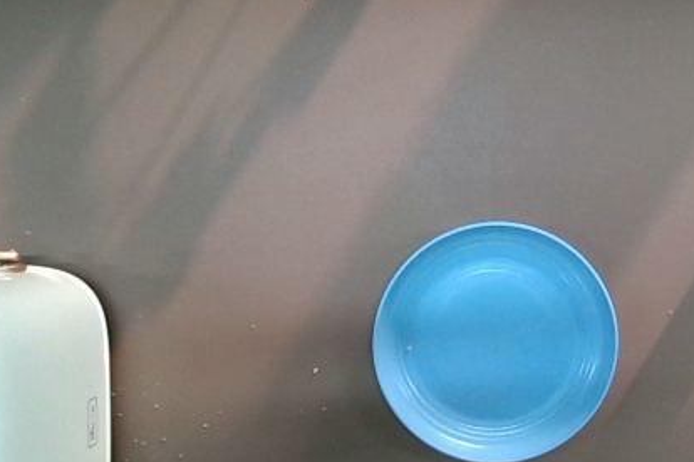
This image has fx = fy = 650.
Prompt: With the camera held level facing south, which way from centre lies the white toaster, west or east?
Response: East.

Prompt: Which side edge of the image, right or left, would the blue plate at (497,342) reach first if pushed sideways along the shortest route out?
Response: Right.

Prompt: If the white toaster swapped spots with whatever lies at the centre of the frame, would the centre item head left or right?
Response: Left.

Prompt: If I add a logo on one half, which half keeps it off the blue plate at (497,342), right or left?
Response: Left.

